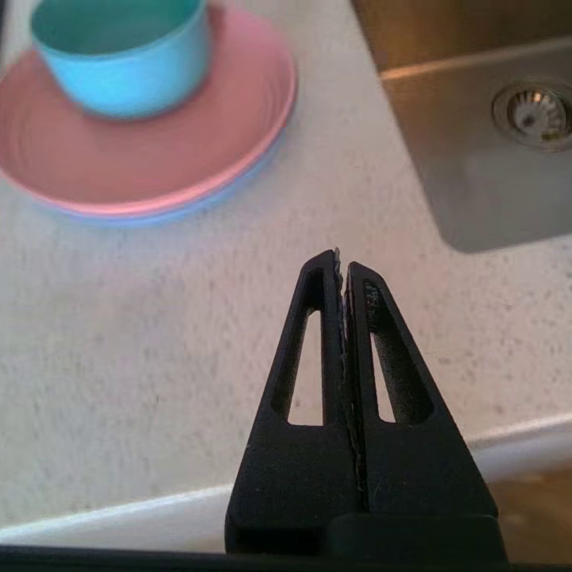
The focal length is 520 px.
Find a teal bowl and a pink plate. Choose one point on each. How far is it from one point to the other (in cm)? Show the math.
Teal bowl: at (100, 34), depth ≈ 36.8 cm
Pink plate: at (111, 168), depth ≈ 35.8 cm
Offset across the image ≈ 9.9 cm
Depth offset = 36.8 − 35.8 = 1.0 cm
Total distance = √(offset across the image² + depth offset²) = √(9.9² + 1.0²) = 10.0 cm
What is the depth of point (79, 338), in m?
0.298
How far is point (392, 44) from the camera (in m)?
0.625
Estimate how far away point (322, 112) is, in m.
0.366
